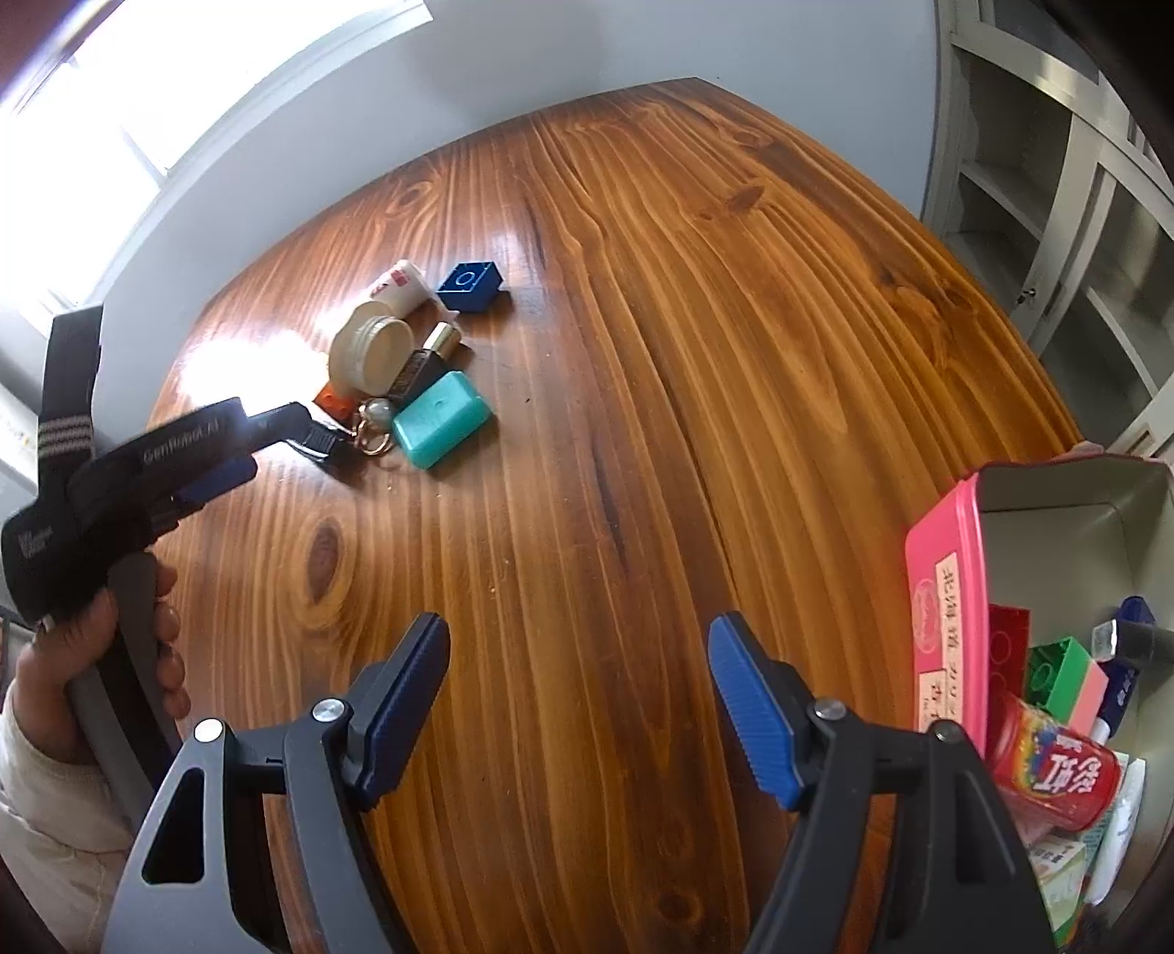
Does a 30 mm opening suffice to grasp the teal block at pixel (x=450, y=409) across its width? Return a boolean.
False
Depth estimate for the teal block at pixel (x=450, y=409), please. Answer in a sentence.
The distance from the camera to the teal block at pixel (x=450, y=409) is 22.8 cm.
